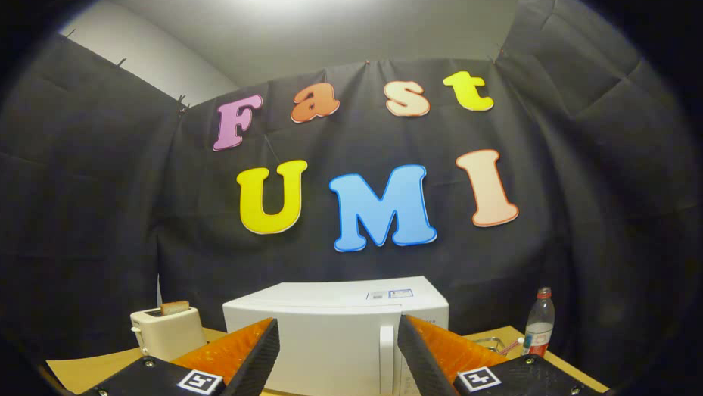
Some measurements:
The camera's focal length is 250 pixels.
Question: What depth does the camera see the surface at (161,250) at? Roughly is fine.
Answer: Approx. 78 centimetres

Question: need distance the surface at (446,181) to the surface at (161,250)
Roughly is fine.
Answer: Approx. 111 centimetres

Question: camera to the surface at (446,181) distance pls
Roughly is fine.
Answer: Approx. 74 centimetres

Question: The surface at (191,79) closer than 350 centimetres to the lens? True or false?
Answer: True

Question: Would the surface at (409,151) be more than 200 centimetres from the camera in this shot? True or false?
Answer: False

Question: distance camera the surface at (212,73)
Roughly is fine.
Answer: Approx. 189 centimetres

